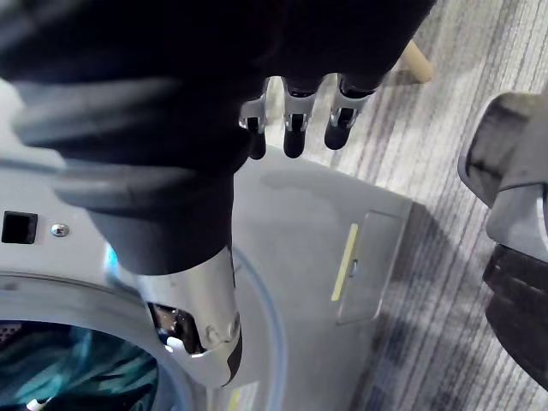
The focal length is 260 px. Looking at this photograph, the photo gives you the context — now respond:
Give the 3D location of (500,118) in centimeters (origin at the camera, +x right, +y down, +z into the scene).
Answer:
(13.9, -5.7, 15.2)

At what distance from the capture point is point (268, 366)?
261 millimetres

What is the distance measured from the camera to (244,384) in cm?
24.7

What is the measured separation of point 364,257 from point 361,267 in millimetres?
14

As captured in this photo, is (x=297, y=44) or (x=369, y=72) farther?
(x=369, y=72)

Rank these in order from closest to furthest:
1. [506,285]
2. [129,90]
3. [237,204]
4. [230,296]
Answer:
[129,90]
[230,296]
[506,285]
[237,204]

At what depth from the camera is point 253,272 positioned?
8.83 inches

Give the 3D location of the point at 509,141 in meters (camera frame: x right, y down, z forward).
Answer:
(0.138, -0.042, 0.146)

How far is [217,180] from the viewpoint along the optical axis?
62 millimetres

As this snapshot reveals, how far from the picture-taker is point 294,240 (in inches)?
9.71

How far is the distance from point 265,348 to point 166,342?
19.4cm

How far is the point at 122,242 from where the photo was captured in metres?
0.064

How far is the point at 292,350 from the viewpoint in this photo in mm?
277

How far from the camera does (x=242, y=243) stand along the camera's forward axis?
21.2cm

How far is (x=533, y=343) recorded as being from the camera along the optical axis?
4.30 inches

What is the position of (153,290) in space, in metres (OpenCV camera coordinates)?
(-0.031, 0.021, 0.072)

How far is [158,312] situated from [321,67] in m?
0.085

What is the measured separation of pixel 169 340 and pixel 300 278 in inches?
7.55

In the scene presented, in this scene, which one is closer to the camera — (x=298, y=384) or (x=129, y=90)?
(x=129, y=90)

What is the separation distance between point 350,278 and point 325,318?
0.187 ft

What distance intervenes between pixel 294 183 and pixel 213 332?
16.9 cm

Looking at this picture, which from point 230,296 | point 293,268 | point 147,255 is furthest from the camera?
point 293,268

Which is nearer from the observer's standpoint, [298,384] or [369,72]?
[369,72]
